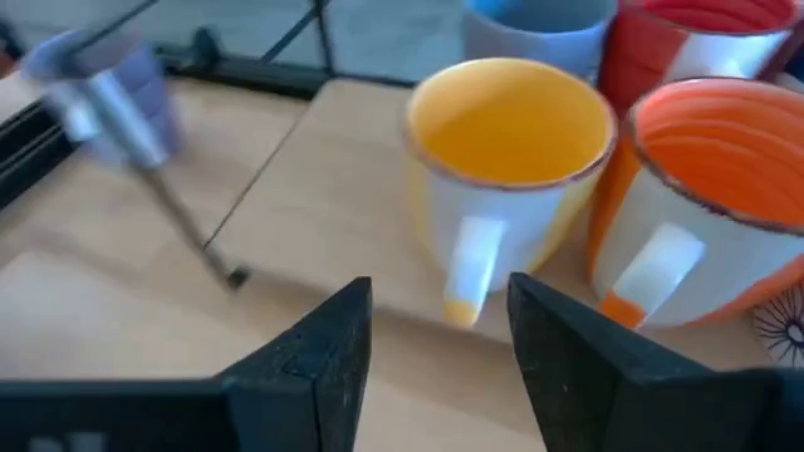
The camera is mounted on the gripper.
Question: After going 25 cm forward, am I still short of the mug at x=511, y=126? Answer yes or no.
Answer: No

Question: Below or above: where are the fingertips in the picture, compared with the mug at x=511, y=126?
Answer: Below

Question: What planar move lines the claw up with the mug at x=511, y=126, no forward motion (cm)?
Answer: right by 4.1, then up by 3.2

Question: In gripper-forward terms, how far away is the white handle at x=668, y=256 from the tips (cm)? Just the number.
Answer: 3.4

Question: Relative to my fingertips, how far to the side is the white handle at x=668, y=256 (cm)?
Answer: right by 8.4

